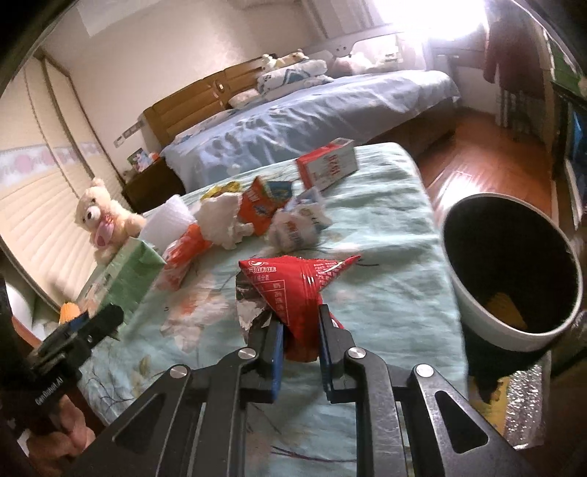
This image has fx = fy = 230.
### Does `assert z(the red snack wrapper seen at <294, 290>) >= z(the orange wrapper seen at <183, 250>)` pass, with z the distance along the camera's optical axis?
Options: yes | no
no

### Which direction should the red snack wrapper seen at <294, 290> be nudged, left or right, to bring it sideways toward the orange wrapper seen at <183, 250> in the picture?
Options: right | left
left

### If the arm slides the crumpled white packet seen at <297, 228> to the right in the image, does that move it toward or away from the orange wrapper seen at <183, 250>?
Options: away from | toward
away from

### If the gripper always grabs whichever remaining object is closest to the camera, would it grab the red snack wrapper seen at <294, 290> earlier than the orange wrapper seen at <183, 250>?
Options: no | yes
yes

